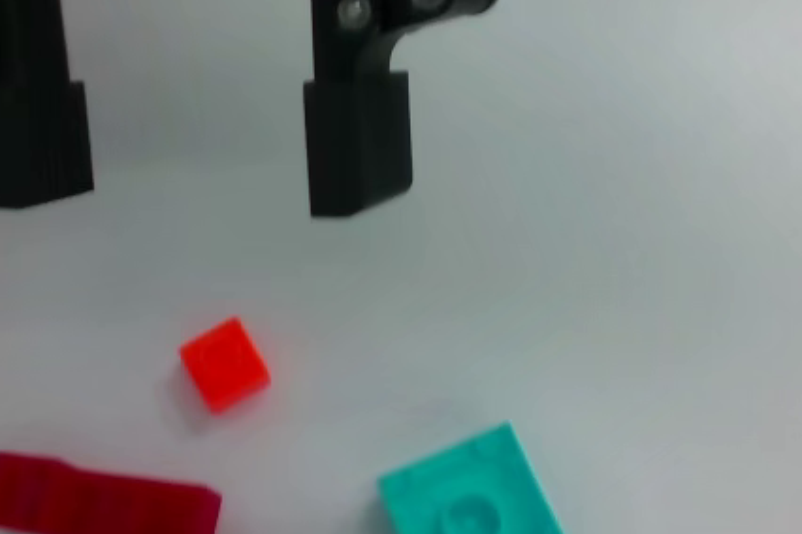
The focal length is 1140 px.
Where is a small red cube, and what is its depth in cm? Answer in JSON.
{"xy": [228, 371], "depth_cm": 25.6}
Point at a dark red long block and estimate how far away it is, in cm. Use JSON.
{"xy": [157, 519], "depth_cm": 24.2}
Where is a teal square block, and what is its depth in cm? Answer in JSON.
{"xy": [479, 531], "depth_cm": 24.4}
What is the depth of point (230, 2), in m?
0.298
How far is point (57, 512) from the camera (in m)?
0.243
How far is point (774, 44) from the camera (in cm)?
29.2
